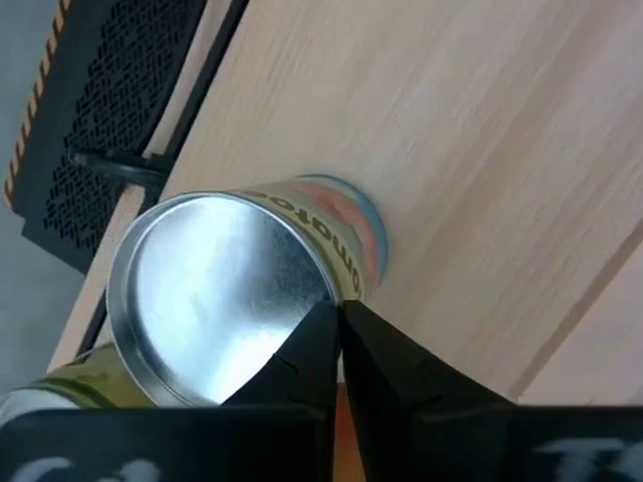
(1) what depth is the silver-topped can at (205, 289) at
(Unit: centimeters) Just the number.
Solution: 12.5
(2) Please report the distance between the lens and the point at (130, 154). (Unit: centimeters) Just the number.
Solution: 24.0
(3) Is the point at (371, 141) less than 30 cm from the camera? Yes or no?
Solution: yes
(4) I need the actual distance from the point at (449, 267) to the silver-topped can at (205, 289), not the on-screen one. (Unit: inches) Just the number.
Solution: 4.7
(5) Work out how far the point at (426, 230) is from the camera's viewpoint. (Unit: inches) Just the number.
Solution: 7.9
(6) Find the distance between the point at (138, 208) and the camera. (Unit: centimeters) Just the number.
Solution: 24.9
